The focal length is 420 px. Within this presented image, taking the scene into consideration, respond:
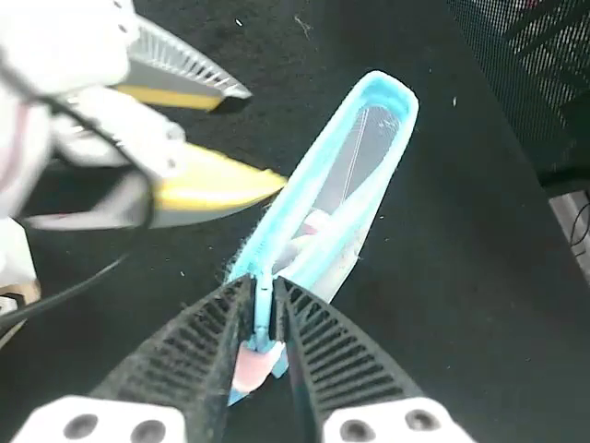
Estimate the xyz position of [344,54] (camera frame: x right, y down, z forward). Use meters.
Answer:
(0.059, -0.174, 0.451)

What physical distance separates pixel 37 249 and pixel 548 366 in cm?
48.0

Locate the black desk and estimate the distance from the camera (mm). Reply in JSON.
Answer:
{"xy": [443, 305], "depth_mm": 406}

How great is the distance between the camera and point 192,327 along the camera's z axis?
0.108 metres

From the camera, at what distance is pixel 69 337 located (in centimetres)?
30.3

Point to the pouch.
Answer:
(355, 157)

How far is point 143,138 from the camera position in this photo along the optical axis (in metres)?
0.129

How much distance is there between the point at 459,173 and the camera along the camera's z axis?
0.455 meters

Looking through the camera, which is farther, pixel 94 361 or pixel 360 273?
pixel 360 273

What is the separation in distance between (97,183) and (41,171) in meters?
0.015

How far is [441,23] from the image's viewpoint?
0.508 metres

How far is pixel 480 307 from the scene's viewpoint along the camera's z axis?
417 mm

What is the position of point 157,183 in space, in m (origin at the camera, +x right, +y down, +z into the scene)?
(-0.042, -0.011, 0.134)

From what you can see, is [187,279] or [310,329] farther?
[187,279]

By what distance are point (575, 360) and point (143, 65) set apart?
1.618 ft

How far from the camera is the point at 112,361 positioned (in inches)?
12.12

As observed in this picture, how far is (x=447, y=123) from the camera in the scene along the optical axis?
1.538 ft

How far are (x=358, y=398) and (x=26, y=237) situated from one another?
0.309m
